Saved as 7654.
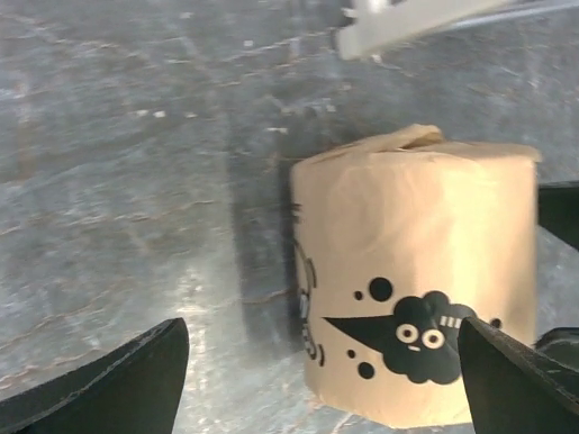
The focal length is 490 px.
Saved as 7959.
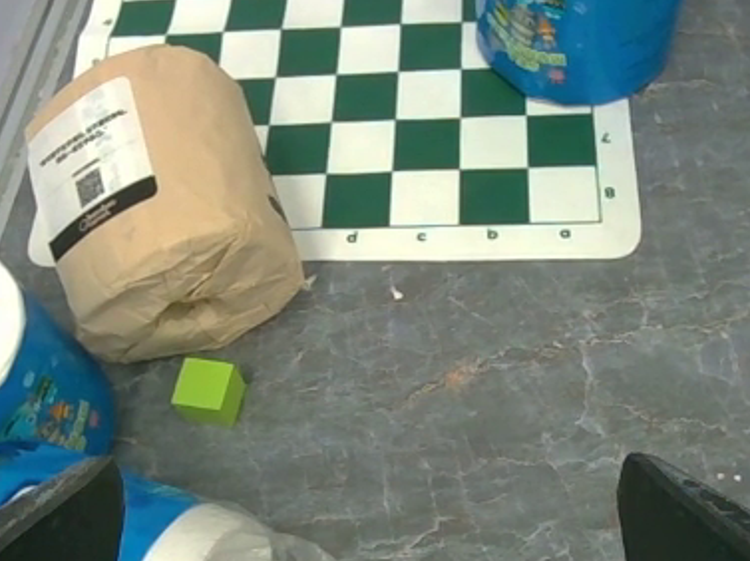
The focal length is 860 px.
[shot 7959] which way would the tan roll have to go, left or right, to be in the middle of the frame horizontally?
Right.

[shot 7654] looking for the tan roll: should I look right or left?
Right.

